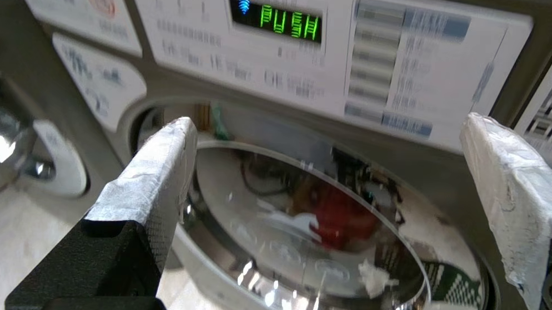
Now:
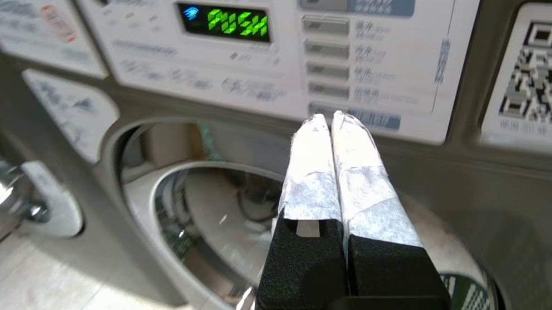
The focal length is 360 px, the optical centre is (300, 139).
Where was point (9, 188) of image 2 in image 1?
[12, 143]
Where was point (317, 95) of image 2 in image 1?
[356, 97]
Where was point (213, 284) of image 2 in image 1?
[216, 256]
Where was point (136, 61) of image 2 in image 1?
[177, 44]
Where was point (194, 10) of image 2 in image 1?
[247, 3]
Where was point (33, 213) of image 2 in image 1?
[38, 171]
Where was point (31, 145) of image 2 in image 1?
[42, 104]
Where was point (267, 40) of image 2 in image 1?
[316, 42]
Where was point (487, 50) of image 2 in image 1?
[527, 77]
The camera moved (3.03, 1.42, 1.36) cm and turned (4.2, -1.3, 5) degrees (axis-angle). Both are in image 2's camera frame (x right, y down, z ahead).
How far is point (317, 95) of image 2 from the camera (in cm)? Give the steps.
In image 1: (356, 97)
Lens distortion: small
Without the rotation = (356, 97) rotated by (-4.2, 1.3, -5) degrees = (361, 118)
Parallax in x = 361 - 317 = 44 px
Pixels from centre = 361 - 300 = 61 px
Depth = (focal length * move right - pixels from centre * move ahead) / parallax = (360 * 3.03 - 61 * 1.36) / 44 = (1090.8 - 82.96) / 44 = 1007.84 / 44 = 22.9 cm
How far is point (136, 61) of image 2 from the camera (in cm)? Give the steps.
In image 1: (177, 44)
Lens distortion: small
Without the rotation = (177, 44) rotated by (-4.2, 1.3, -5) degrees = (181, 83)
Parallax in x = 181 - 136 = 45 px
Pixels from centre = 181 - 300 = -119 px
Depth = (focal length * move right - pixels from centre * move ahead) / parallax = (360 * 3.03 - (-119) * 1.36) / 45 = (1090.8 - (-161.84)) / 45 = 1252.64 / 45 = 27.8 cm
